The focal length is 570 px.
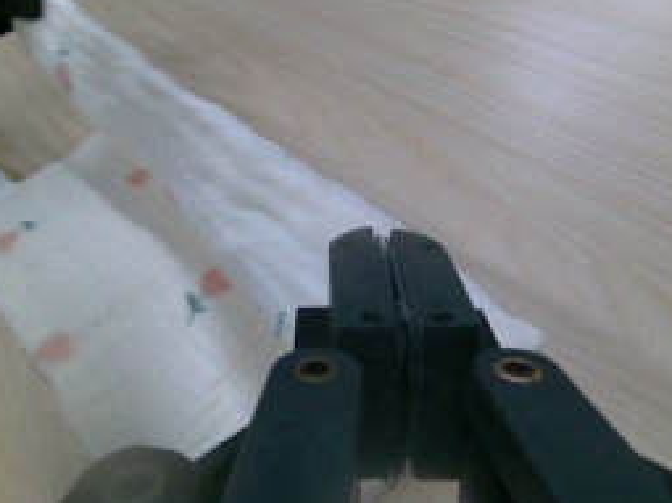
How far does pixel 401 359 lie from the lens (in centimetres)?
8.0

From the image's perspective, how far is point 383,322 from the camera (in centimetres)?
7.9

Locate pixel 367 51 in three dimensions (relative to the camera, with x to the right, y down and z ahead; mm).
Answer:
(19, -123, 349)

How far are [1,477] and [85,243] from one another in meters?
0.120

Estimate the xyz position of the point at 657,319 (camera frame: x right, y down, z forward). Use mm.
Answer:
(109, 23, 195)

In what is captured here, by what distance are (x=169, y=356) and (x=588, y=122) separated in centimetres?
21.3

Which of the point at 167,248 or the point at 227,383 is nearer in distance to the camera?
the point at 227,383

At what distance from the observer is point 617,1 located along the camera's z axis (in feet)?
1.057

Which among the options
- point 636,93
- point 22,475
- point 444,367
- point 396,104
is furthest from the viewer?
point 396,104

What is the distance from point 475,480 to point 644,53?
0.933ft

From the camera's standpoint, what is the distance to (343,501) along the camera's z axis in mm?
51

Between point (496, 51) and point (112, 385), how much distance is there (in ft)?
0.855

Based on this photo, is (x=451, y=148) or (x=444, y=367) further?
(x=451, y=148)

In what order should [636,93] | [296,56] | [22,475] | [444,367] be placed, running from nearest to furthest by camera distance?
[444,367], [22,475], [636,93], [296,56]

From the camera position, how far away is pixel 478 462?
7.4cm

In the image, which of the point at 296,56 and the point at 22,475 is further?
the point at 296,56

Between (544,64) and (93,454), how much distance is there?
27.9 cm

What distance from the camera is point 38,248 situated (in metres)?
0.298

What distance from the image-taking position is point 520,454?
5.7 centimetres

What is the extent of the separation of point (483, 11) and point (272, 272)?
250mm

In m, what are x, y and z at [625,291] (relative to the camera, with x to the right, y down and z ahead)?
(0.103, 0.014, 0.205)

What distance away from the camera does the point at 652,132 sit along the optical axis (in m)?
0.251

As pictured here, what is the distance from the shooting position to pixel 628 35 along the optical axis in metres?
0.300
